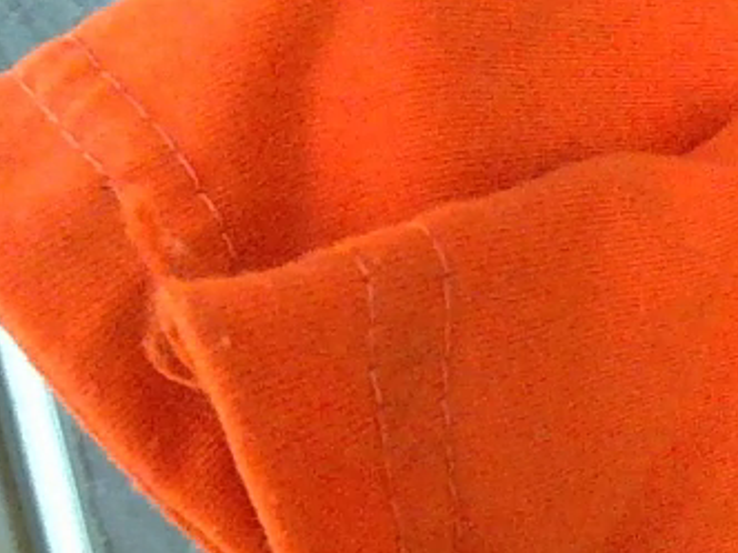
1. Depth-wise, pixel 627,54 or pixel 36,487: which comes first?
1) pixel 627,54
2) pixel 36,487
1)
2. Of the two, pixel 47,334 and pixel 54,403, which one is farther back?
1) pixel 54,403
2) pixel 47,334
1)
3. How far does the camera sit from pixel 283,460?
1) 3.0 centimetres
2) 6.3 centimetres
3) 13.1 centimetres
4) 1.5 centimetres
2)
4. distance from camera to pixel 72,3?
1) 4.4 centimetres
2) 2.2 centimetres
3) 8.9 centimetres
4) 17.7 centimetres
4)
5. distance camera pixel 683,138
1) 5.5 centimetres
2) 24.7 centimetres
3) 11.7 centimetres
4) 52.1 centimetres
3)
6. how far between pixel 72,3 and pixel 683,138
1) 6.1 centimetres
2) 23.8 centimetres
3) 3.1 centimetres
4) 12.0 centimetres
4)
